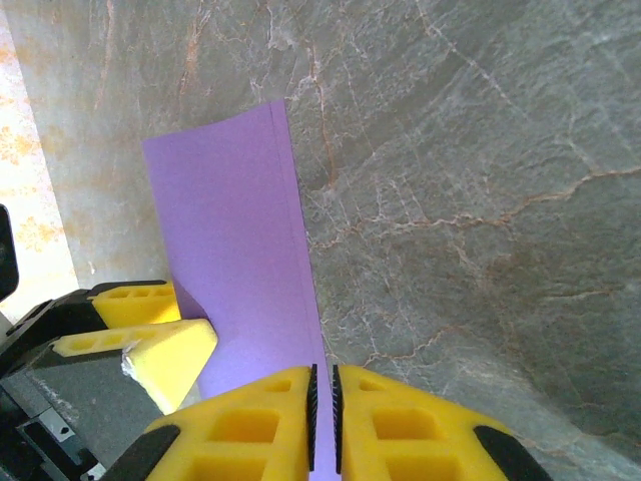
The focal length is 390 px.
gripper translation to the thin purple paper sheet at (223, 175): 1.7 inches left, then 0.9 inches up, then 3.6 inches forward
